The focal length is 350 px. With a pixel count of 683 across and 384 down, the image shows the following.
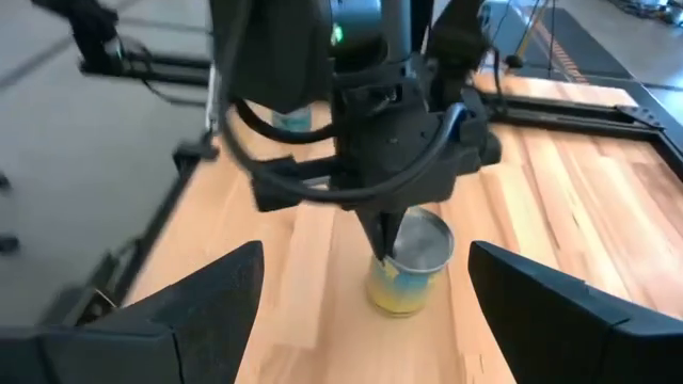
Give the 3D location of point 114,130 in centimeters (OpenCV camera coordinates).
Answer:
(-121.3, -34.6, 185.3)

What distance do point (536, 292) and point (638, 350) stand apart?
23 mm

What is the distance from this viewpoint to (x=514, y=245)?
0.427 m

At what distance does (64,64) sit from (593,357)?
301.1 cm

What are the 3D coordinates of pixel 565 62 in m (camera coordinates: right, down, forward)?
(1.825, -1.068, 2.761)

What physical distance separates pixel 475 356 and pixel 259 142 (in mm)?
395

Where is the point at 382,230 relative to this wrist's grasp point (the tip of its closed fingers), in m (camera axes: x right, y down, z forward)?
(0.024, 0.011, 0.169)

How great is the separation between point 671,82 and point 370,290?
11.749ft

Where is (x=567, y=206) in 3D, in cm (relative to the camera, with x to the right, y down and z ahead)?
(32.0, 1.7, 48.0)

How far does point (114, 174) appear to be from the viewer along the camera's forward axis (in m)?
1.636

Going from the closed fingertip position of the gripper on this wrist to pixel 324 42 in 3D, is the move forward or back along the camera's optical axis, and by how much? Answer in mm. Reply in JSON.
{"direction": "forward", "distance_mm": 28}

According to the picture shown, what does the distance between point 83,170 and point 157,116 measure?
1.618 ft

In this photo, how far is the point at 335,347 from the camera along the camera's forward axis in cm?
32.9

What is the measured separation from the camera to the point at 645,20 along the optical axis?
3.591m

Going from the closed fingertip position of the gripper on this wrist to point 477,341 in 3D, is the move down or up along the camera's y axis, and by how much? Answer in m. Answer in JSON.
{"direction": "down", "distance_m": 0.129}

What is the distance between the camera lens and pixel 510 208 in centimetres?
46.9

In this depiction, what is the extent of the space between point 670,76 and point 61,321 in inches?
155.46

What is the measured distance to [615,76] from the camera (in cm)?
267.3

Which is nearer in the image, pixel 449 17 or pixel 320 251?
pixel 320 251

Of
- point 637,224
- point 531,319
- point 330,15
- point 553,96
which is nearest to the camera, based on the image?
point 531,319

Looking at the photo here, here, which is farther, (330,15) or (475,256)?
(330,15)

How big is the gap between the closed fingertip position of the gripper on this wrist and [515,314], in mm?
43

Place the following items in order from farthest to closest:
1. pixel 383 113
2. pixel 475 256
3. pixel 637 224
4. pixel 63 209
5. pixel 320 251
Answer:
pixel 63 209, pixel 637 224, pixel 320 251, pixel 383 113, pixel 475 256

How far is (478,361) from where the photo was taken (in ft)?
1.084

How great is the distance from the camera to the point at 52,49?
236.9 cm

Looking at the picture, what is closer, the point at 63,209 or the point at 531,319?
the point at 531,319

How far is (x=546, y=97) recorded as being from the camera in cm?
66.6
